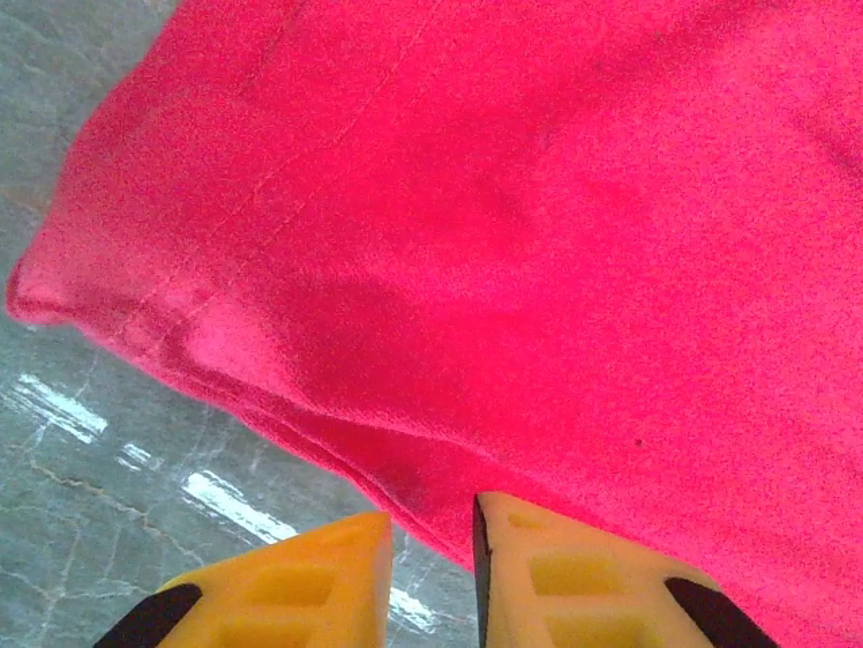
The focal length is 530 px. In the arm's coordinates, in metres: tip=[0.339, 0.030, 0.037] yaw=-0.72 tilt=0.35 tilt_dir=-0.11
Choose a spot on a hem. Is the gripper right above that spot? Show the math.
Hem: at (405, 486)
Spot straight below the gripper: (405, 465)
Error right in the picture ≈ -0.001 m
Error up in the picture ≈ -0.005 m
Picture right, in the arm's axes = (cos(yaw), sin(yaw)) = (cos(-0.72), sin(-0.72)) = (0.752, -0.659)
Picture up, in the arm's axes = (-sin(yaw), cos(yaw)) = (0.659, 0.752)
Move = error right * picture right + error up * picture up = -0.001 * (0.752, -0.659) + (-0.005) * (0.659, 0.752) = (-0.004, -0.003) m
Target = tip + move = (0.339, 0.030) + (-0.004, -0.003) = (0.335, 0.027) m
Distance to move = sqrt((-0.004)^2 + (-0.003)^2) = 0.005 m
Lined up (within 0.02 m)? 0.005 < 0.02, so yes
